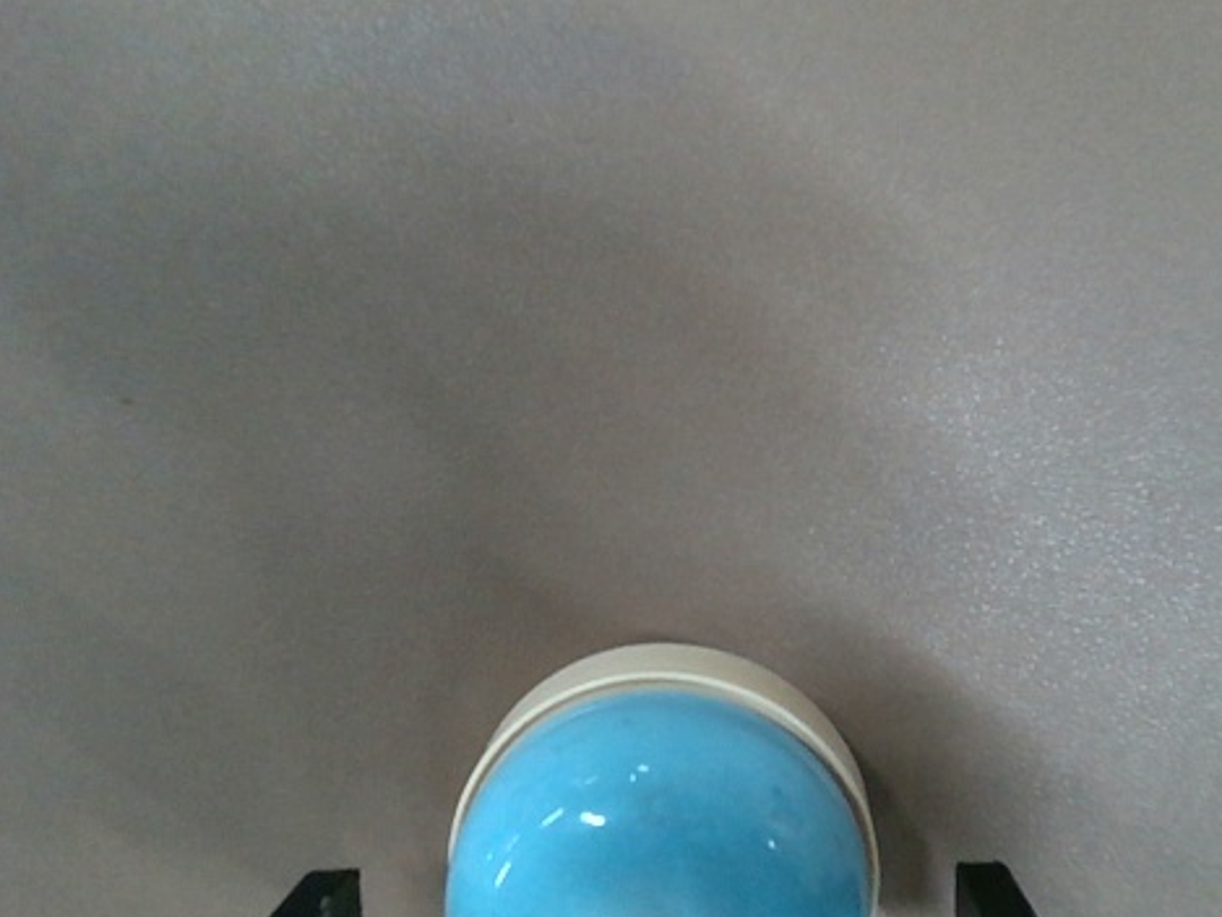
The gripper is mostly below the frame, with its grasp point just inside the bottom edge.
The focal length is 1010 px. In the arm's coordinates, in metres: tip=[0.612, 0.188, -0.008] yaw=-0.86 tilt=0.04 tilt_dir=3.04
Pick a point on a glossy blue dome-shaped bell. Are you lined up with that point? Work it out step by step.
Glossy blue dome-shaped bell: at (663, 871)
Spot straight below the gripper: (658, 884)
Gap right in the picture ≈ 0.005 m
Gap up in the picture ≈ 0.024 m
Picture right, in the arm's axes = (cos(yaw), sin(yaw)) = (cos(-0.86), sin(-0.86)) = (0.652, -0.758)
Picture up, in the arm's axes = (-sin(yaw), cos(yaw)) = (0.758, 0.652)
Move = gap right × picture right + gap up × picture up = 0.005 × (0.652, -0.758) + 0.024 × (0.758, 0.652) = (0.021, 0.012) m
New position = tip + move = (0.612, 0.188) + (0.021, 0.012) = (0.633, 0.200) m
Length of the move = √(0.021² + 0.012²) = 0.024 m
Lined up (within 0.02 m)? 0.024 ≥ 0.02, so no
